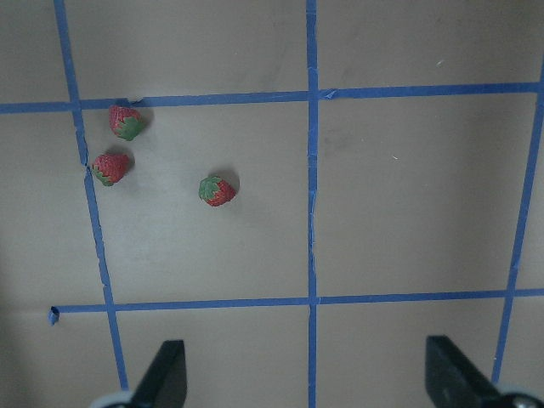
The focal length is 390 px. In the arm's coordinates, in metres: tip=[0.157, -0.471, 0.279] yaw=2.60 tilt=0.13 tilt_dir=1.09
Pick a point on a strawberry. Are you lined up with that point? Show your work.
Strawberry: pixel (216, 191)
Spot straight below the gripper: (284, 198)
Offset right in the picture ≈ -0.069 m
Offset up in the picture ≈ 0.017 m
Picture right, in the arm's axes = (cos(yaw), sin(yaw)) = (cos(2.60), sin(2.60)) = (-0.857, 0.516)
Picture up, in the arm's axes = (-sin(yaw), cos(yaw)) = (-0.516, -0.857)
Move = offset right × picture right + offset up × picture up = -0.069 × (-0.857, 0.516) + 0.017 × (-0.516, -0.857) = (0.050, -0.050) m
Target = tip + move = (0.157, -0.471) + (0.050, -0.050) = (0.207, -0.521) m
Length of the move = √(0.050² + (-0.050)²) = 0.071 m
Lined up (within 0.02 m)? 0.071 ≥ 0.02, so no
